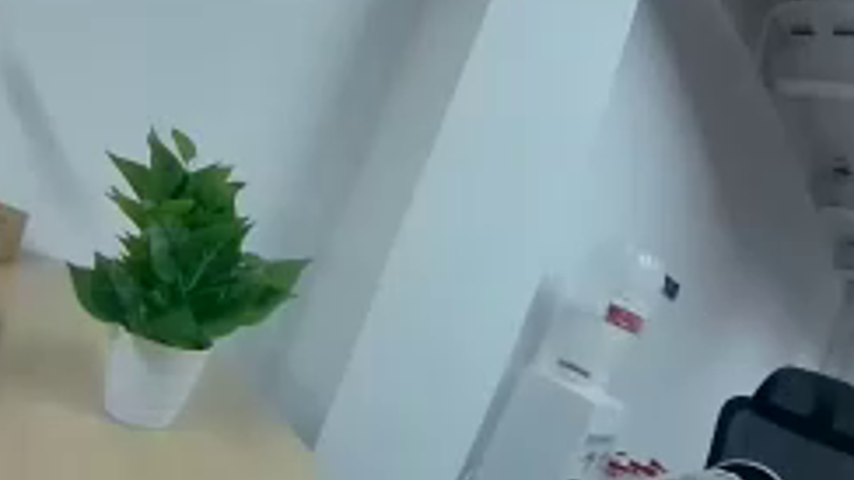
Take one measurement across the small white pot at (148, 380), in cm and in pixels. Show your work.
Real size ≈ 8.2 cm
Edge pixels: (107, 374), (189, 394)
Size in pixels = √((189 - 107)² + (394 - 374)²) = 84 px
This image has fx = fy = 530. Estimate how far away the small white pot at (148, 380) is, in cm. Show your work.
Distance = focal length × real size / size in pixels = 530 × 8.2 / 84 = 51.7 cm
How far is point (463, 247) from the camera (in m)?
1.203
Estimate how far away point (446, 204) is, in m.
1.150
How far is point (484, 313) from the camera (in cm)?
129.5
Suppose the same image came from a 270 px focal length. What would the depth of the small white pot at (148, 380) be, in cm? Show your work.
Distance = focal length × real size / size in pixels = 270 × 8.2 / 84 = 26.4 cm
